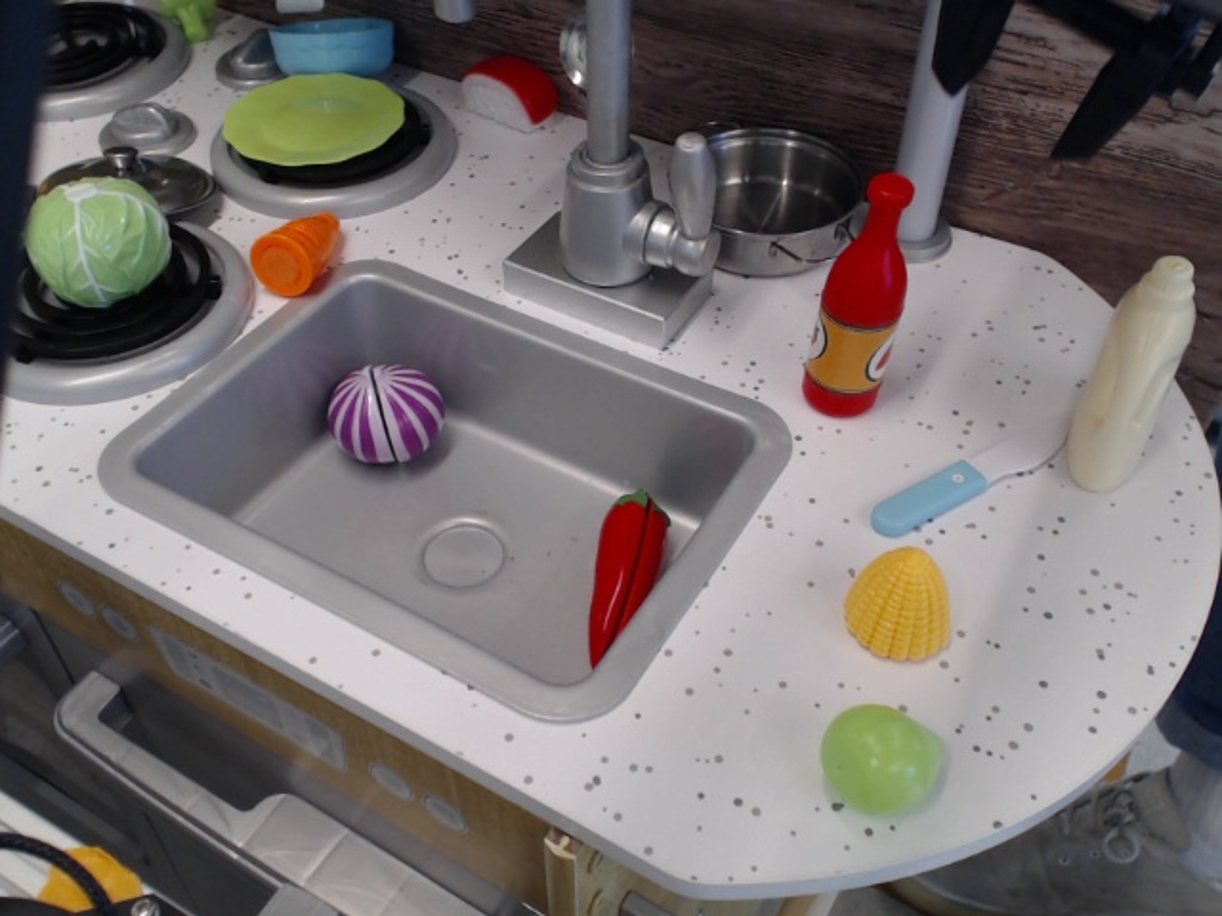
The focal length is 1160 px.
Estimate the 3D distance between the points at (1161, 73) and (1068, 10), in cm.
3.6
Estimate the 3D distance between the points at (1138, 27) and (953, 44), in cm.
5.9
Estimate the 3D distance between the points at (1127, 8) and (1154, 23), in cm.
1.0
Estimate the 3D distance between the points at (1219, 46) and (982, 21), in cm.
7.8
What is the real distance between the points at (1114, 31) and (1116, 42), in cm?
0.4
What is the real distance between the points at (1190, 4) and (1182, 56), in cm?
1.9
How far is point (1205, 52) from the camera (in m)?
0.351
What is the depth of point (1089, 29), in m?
0.368
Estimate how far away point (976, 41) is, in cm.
40.7
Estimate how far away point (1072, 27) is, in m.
0.371
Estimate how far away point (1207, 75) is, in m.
0.353
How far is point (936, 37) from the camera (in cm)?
39.6
